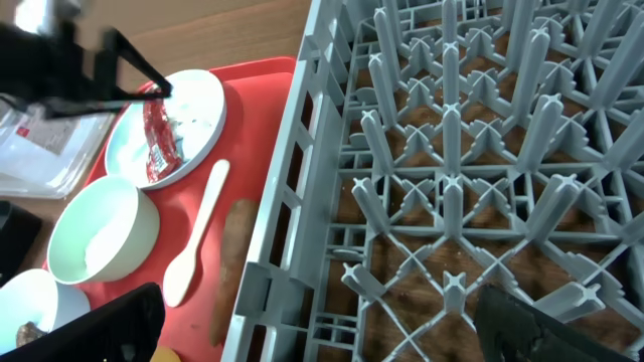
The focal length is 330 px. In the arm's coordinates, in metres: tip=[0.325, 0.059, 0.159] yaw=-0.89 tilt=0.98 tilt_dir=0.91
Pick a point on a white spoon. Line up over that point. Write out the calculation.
White spoon: at (179, 270)
Where the gripper would land: (394, 337)
Gap right in the image ~ -0.203 m
Gap up in the image ~ 0.062 m
Image right, in the arm's axes = (cos(yaw), sin(yaw)) = (cos(-0.89), sin(-0.89)) = (0.629, -0.777)
Image up, in the arm's axes = (-sin(yaw), cos(yaw)) = (0.777, 0.629)
Move = gap right * image right + gap up * image up = -0.203 * (0.629, -0.777) + 0.062 * (0.777, 0.629) = (-0.080, 0.197) m
New position = tip + move = (0.325, 0.059) + (-0.080, 0.197) = (0.245, 0.256) m
Length of the move = sqrt((-0.080)**2 + 0.197**2) = 0.213 m
Lined up before the move (within 0.02 m)? 0.213 >= 0.02, so no
